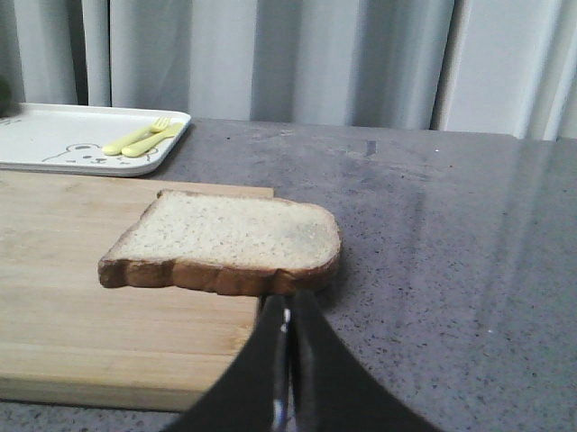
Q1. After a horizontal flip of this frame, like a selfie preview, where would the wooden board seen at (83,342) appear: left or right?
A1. Right

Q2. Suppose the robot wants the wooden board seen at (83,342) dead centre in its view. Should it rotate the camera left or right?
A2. Left

